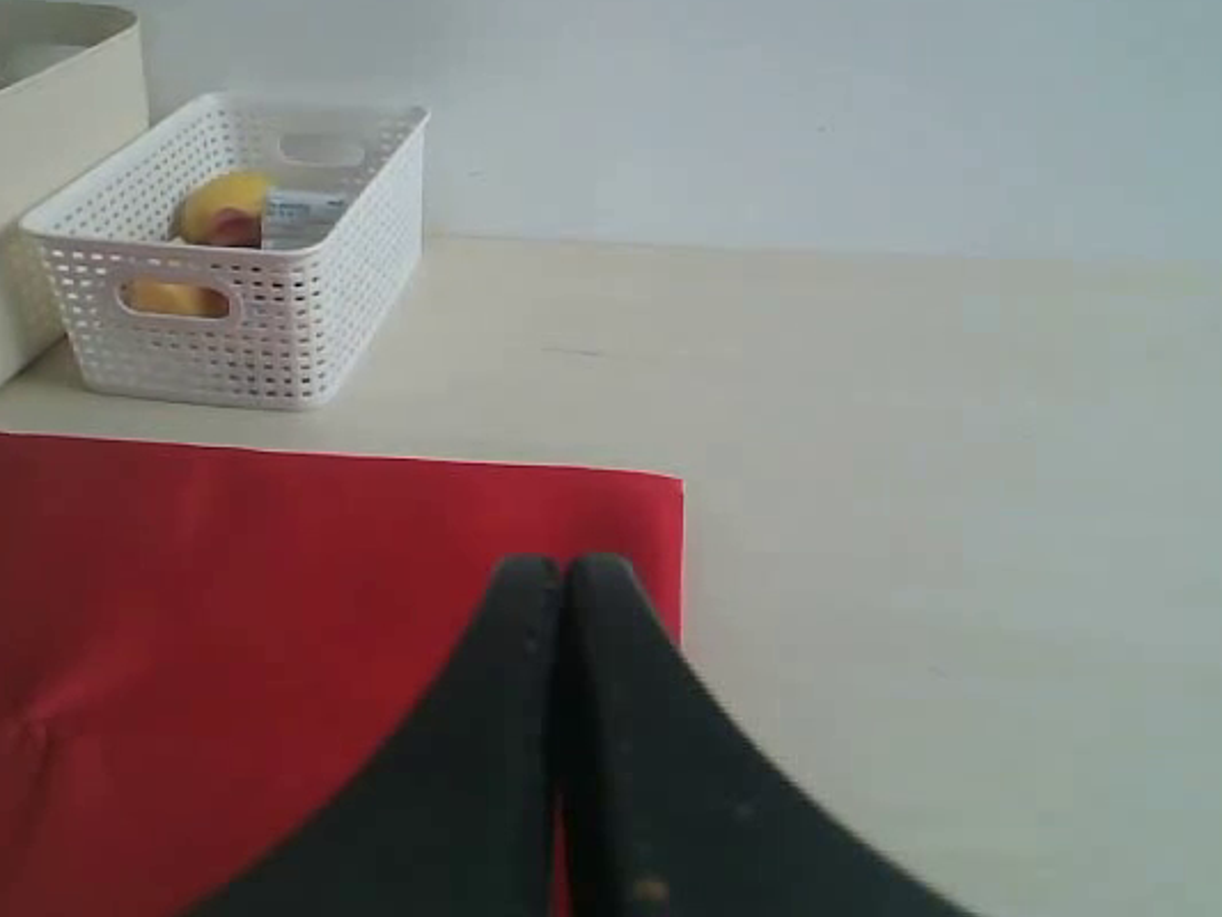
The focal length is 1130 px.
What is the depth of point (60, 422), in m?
0.540
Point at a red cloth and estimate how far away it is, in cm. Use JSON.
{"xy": [113, 656], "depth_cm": 39.5}
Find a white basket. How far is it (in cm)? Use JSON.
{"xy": [308, 310], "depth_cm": 51.9}
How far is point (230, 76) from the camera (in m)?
0.696
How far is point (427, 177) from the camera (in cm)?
71.4
